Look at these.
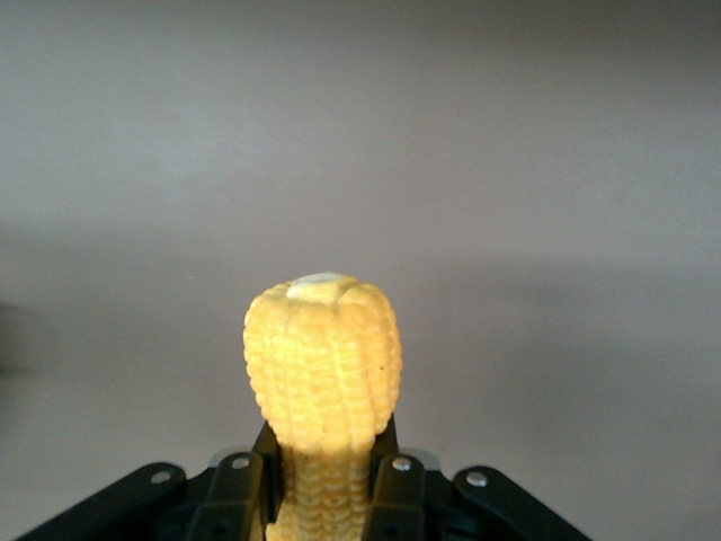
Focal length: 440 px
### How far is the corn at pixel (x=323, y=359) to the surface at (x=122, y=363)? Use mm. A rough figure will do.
Best guess: 359 mm.

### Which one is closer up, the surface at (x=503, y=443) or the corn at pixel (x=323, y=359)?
The corn at pixel (x=323, y=359) is nearer the lens.

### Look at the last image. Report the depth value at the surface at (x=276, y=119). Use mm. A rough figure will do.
Around 358 mm.

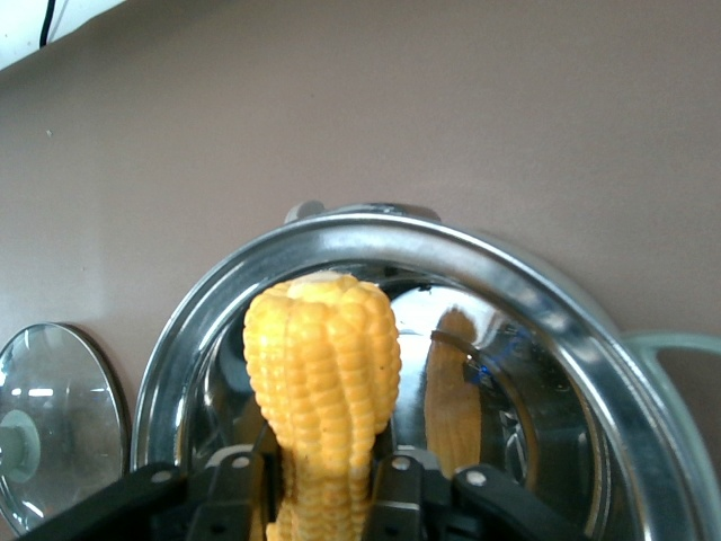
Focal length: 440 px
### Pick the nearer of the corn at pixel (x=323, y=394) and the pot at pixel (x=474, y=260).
That's the corn.

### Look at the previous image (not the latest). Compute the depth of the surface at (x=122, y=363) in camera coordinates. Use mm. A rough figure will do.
About 402 mm from the camera.

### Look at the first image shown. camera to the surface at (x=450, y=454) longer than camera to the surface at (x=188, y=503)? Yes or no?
Yes

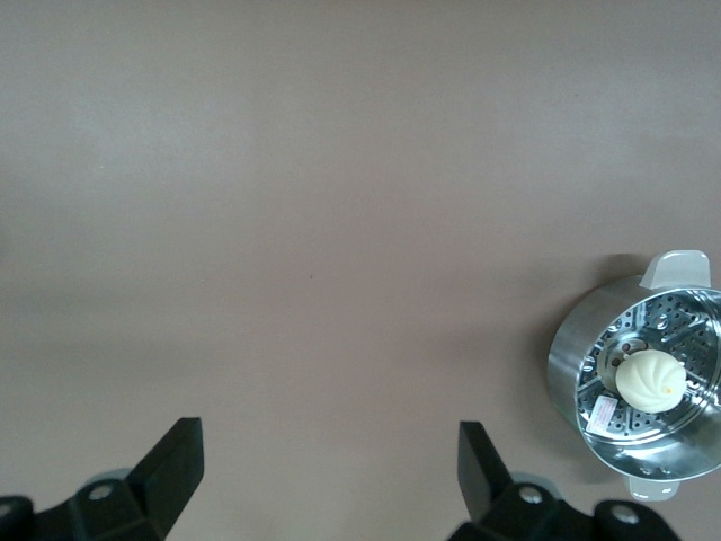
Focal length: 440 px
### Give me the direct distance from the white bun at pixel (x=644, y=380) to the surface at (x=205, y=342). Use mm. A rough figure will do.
Just about 553 mm.

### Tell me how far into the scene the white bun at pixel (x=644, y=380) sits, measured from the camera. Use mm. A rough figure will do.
Maybe 537 mm.

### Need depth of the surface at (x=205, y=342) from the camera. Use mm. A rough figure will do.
Roughly 554 mm from the viewpoint.

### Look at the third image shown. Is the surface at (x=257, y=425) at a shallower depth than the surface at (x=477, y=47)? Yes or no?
No

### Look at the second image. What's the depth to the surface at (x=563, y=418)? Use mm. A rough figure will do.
Depth: 190 mm.

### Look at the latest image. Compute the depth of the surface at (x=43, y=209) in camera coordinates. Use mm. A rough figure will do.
Somewhere near 517 mm.

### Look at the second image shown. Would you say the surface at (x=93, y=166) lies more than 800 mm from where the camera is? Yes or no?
No

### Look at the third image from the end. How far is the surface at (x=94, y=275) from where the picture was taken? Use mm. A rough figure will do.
That's 389 mm.

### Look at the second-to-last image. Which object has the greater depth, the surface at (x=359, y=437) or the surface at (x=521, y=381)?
the surface at (x=521, y=381)

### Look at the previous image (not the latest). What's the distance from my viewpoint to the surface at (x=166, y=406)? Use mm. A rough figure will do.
Looks like 218 mm.

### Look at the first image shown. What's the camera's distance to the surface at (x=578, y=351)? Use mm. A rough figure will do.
Approximately 377 mm.

